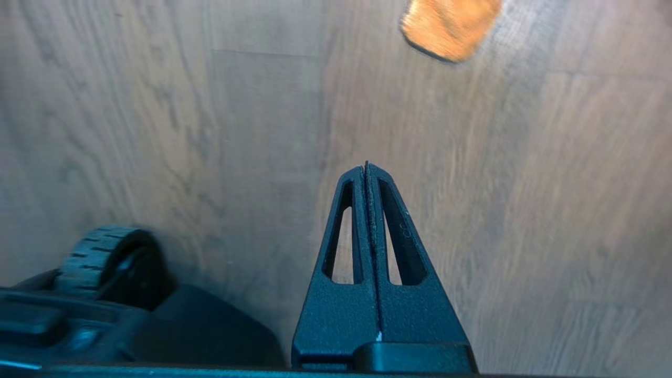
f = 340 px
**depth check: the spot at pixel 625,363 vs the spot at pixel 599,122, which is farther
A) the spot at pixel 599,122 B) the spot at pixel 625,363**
B)

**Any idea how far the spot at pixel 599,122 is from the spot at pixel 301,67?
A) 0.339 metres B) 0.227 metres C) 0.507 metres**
A)

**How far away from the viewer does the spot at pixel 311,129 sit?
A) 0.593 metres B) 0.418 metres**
B)

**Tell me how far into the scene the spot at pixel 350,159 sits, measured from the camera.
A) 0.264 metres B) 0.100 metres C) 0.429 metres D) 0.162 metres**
C)

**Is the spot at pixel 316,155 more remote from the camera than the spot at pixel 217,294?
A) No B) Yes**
A)

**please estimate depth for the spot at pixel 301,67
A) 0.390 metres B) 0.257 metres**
A)

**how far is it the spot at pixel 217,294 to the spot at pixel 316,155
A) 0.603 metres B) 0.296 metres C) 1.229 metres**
B)

